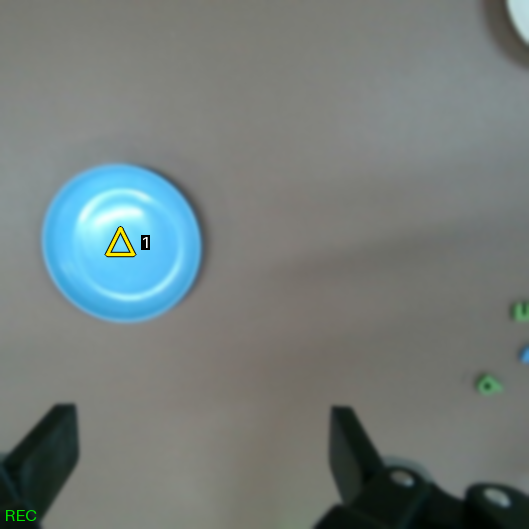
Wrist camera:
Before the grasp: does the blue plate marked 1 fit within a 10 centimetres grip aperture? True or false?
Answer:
false
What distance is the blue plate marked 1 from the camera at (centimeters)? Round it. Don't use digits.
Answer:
fifty-six centimetres
